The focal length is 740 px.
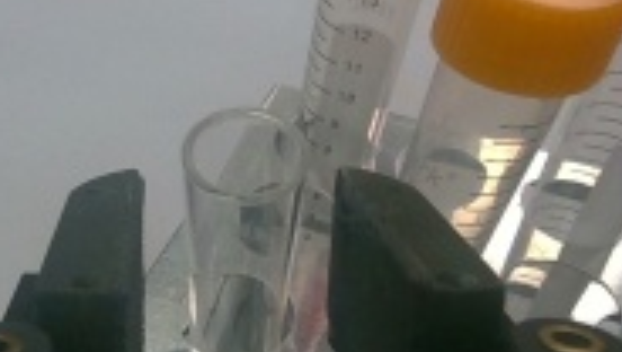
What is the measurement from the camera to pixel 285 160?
0.083 m

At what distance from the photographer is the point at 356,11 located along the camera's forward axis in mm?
121

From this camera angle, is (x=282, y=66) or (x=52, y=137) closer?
(x=52, y=137)

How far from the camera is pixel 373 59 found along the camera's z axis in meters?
0.128

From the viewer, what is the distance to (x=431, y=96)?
0.103 meters

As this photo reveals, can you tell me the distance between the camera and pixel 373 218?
0.282 ft

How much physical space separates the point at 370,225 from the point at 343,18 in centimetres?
4.9

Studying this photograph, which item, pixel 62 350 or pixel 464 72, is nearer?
pixel 62 350

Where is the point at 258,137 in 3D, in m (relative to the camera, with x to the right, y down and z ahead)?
(-0.006, -0.004, 0.081)

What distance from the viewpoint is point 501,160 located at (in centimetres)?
10.0

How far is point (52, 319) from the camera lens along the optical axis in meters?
0.072

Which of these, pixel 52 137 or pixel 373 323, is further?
pixel 52 137

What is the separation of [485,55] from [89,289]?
0.052 meters

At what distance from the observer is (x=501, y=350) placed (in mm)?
75

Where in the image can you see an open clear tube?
(245, 218)

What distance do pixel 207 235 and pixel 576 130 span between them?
0.064m

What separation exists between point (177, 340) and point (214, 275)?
3.0cm

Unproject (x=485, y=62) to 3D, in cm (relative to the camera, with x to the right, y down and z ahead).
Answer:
(1.9, -1.3, 9.0)
